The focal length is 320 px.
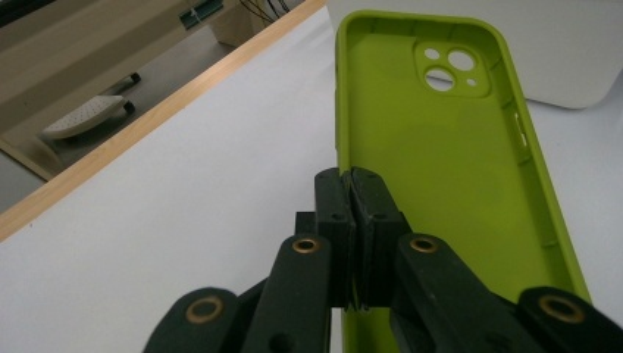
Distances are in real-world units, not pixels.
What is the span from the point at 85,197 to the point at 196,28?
1.254 metres

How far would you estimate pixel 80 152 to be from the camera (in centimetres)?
159.1

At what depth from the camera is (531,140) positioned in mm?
104

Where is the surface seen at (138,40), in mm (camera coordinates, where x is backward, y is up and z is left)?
(-1266, 544, 693)

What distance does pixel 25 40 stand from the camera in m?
1.050

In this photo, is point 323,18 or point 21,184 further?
point 21,184

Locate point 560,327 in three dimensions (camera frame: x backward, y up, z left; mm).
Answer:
(-49, -23, -38)

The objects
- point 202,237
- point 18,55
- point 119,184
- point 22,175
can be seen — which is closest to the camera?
point 202,237

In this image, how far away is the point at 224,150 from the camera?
0.337 meters

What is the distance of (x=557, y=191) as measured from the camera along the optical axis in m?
0.216

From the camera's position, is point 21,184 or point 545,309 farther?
point 21,184

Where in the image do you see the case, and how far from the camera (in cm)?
(441,169), 10.7 cm

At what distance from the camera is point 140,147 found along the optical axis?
38.1 cm

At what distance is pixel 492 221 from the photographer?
0.099 metres

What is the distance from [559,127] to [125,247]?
377 mm

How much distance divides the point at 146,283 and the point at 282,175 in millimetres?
142

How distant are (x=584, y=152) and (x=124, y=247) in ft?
1.242

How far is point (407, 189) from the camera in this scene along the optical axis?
10.3cm
